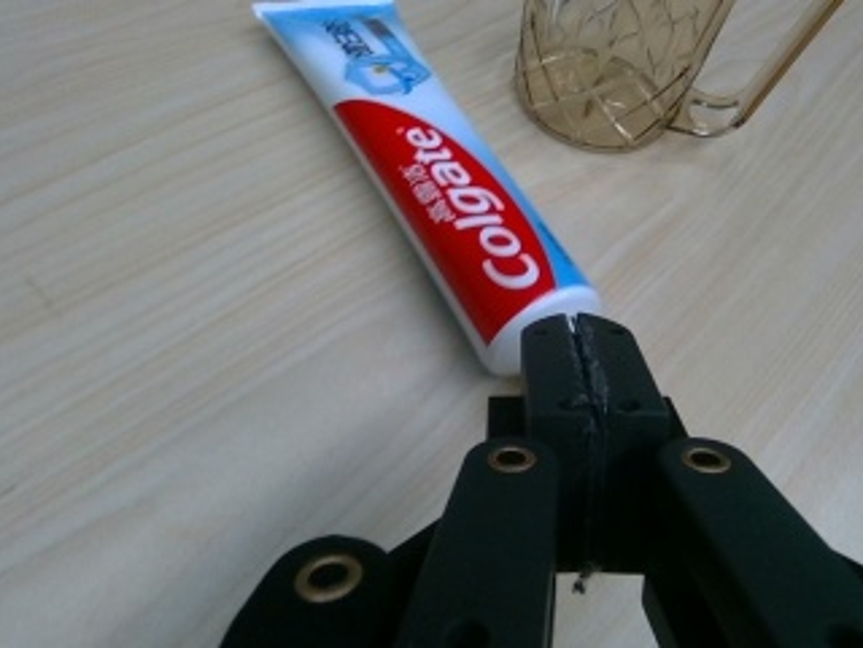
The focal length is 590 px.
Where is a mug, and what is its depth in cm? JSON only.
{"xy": [613, 52], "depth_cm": 20.9}
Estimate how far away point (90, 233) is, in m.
0.181
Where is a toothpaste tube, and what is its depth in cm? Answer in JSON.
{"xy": [511, 279], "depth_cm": 15.5}
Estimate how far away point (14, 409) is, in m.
0.151
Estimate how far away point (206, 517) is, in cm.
14.6
